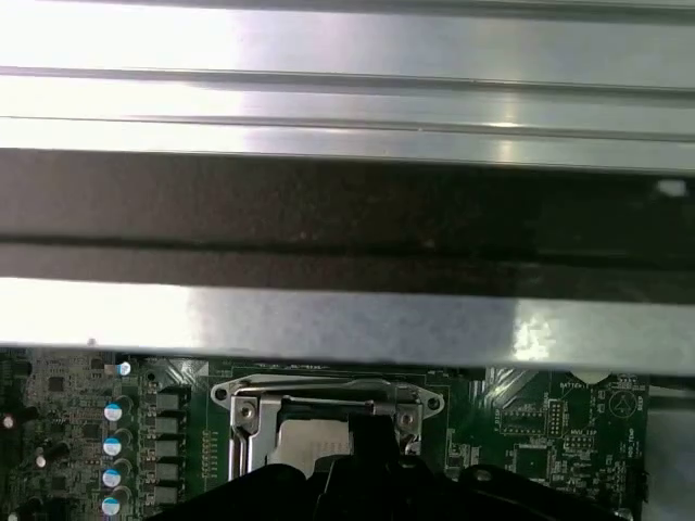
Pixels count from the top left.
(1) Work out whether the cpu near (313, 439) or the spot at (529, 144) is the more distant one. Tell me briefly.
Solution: The spot at (529, 144) is the farther one.
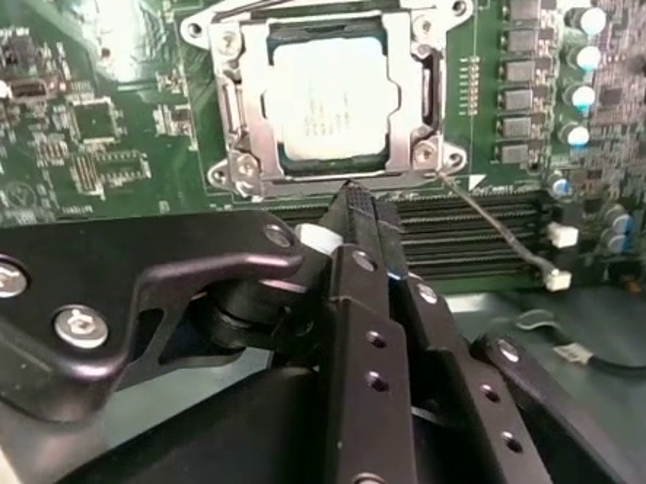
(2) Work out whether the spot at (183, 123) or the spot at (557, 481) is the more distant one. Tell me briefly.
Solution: The spot at (183, 123) is the farther one.
